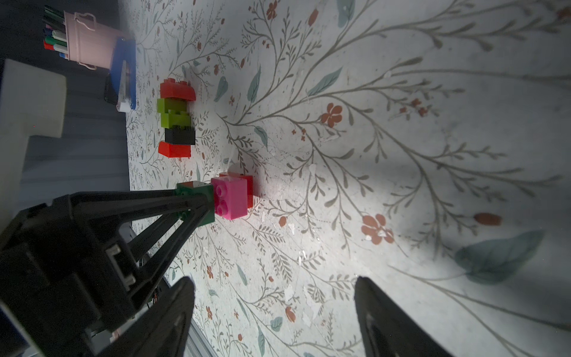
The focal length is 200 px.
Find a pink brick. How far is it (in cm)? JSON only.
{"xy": [230, 187], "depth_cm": 17.3}
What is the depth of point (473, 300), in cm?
9.7
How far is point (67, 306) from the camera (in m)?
0.101
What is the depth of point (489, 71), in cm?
8.8
